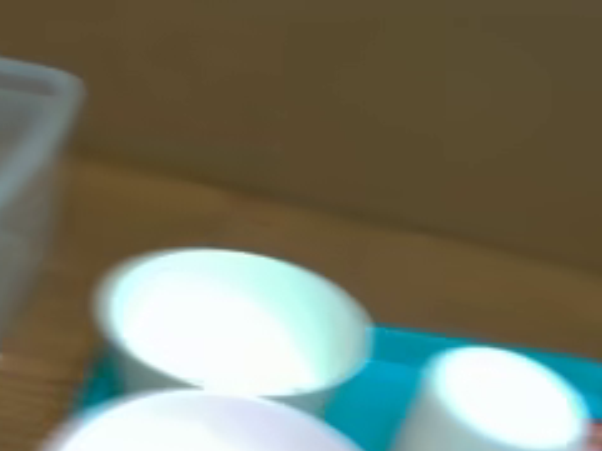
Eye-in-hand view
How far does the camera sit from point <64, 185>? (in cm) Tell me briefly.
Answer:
57.3 centimeters or so.
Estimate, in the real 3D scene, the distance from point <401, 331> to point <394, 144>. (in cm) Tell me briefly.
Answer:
About 19.1 centimeters, straight-line.
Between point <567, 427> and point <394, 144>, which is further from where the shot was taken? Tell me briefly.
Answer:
It's point <394, 144>.
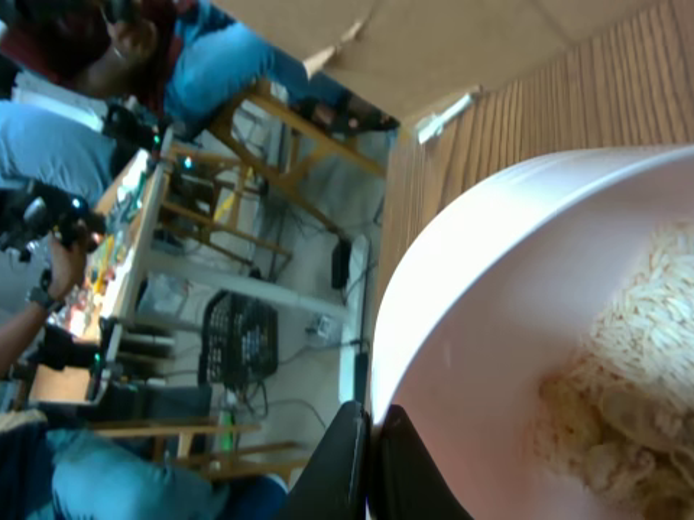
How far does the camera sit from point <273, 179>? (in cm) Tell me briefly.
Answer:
188.0 centimeters or so.
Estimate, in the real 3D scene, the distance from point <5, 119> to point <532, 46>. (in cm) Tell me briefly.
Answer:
About 217.1 centimeters, straight-line.
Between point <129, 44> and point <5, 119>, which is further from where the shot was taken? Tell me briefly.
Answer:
It's point <5, 119>.
